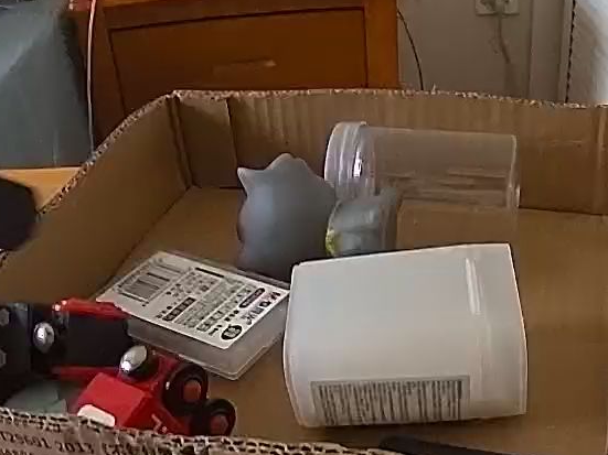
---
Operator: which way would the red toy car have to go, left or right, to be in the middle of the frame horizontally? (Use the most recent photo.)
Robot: Right
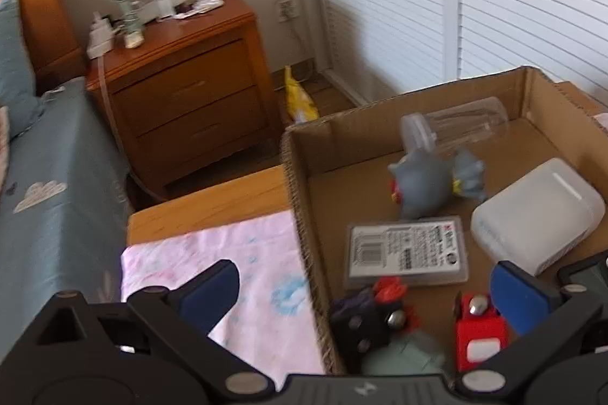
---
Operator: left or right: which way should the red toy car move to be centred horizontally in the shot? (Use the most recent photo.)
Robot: Left
